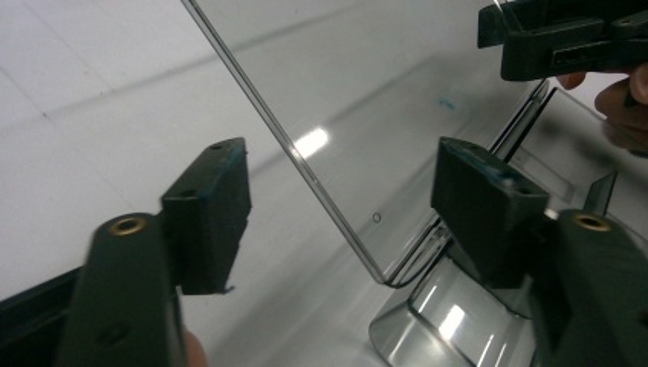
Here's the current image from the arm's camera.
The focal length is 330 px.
how much further back is the lid at (367, 115) compared to point (289, 230)
[centimeters] -> 5.7
Point (375, 170) — depth (centimeters)? -> 18.3
What's the range from the camera to point (283, 349) (centimeters)? -> 12.2
Depth difference? point (298, 40) vs. point (179, 66). [centimeters] -> 4.4
